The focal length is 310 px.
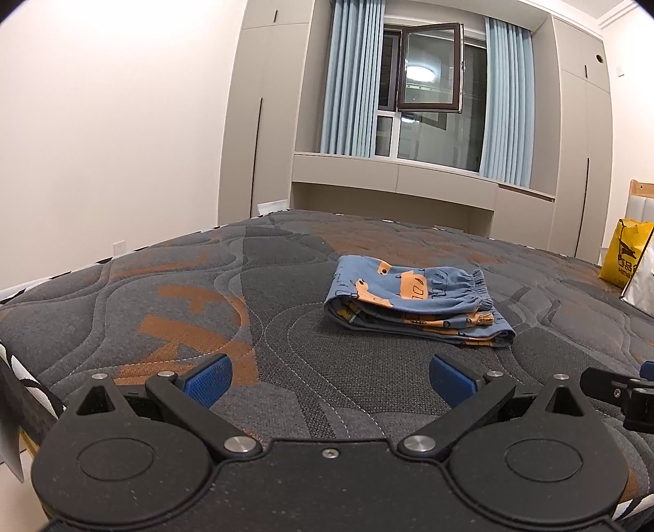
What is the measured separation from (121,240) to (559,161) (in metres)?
2.65

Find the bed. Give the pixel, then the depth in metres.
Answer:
[204, 295], 0.358 metres

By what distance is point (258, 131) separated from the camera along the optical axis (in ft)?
6.04

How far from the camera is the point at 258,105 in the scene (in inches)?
70.37

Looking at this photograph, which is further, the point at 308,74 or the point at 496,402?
the point at 308,74

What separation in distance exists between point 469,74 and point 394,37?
74.1 cm

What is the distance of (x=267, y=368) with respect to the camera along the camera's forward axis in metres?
0.24

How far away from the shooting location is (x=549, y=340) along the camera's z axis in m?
0.33

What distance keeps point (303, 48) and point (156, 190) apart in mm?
1336

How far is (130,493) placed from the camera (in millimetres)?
38

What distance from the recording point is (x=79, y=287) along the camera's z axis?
32.8 centimetres

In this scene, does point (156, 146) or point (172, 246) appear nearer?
point (172, 246)

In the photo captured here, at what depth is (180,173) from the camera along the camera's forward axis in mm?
1553

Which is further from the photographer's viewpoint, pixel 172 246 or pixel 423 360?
pixel 172 246

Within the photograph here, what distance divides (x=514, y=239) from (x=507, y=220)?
0.14 meters

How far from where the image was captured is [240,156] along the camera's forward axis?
190.9 centimetres

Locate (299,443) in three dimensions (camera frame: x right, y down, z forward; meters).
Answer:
(-0.007, 0.035, 0.060)

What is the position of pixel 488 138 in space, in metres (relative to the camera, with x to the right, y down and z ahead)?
(1.209, -1.106, 1.967)
